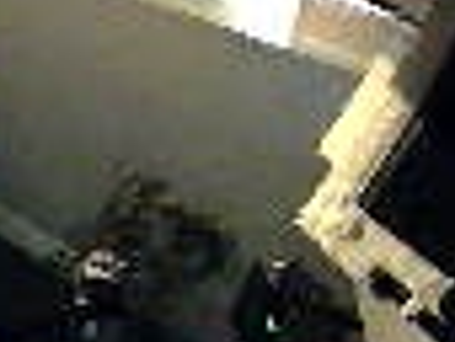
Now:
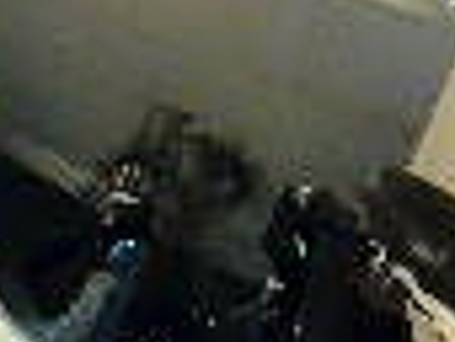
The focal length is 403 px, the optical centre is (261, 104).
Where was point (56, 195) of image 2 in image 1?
[25, 261]
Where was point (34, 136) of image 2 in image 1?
[5, 200]
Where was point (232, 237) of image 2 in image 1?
[204, 312]
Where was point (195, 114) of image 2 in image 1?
[169, 185]
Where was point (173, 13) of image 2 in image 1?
[149, 83]
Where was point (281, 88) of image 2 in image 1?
[254, 160]
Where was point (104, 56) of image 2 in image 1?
[78, 123]
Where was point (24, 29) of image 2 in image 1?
[0, 91]
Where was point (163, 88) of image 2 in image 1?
[137, 158]
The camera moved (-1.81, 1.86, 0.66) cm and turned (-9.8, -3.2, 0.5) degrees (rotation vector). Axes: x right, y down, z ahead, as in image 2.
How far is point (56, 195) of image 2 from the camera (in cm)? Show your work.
In image 1: (25, 261)
Lens distortion: too large to triangulate
Depth by eye: about 260.3 cm
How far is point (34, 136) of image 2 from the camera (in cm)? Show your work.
In image 1: (5, 200)
Lens distortion: too large to triangulate
Depth by eye: about 269.7 cm
